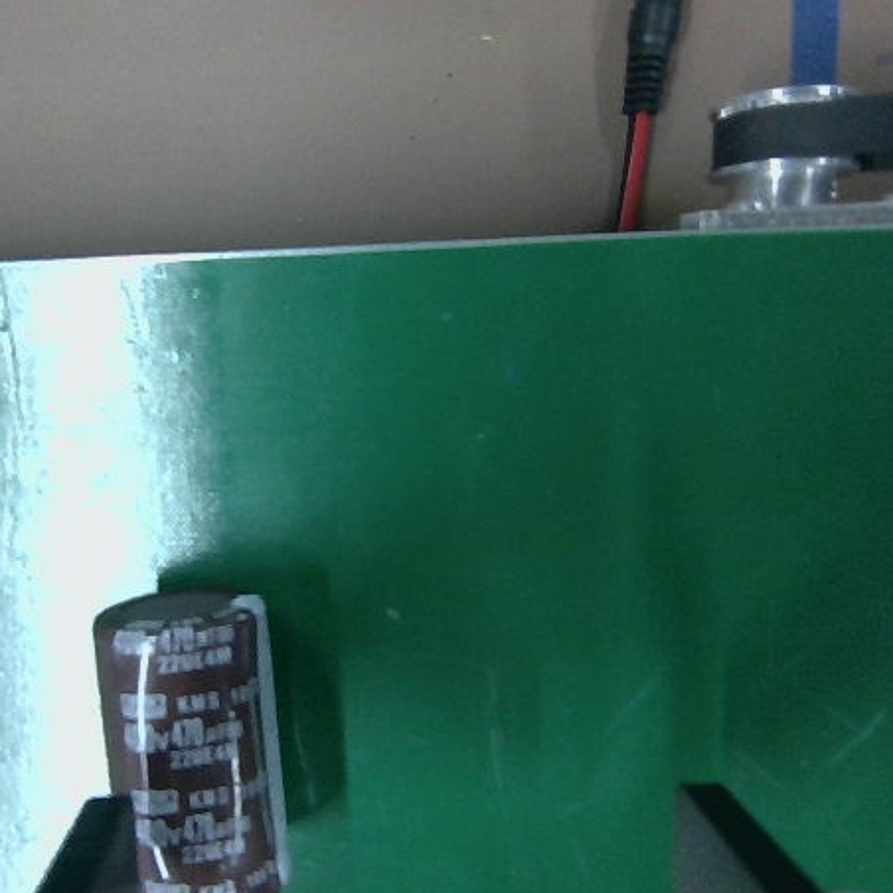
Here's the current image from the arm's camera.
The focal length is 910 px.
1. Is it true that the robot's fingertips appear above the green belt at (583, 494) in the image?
No.
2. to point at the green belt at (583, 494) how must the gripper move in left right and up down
Correction is 3.2 cm right and 5.5 cm up.
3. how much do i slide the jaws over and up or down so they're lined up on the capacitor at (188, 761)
Move 3.6 cm left and 1.1 cm up.
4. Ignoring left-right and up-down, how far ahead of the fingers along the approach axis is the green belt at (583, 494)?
0.5 cm in the pointing direction.
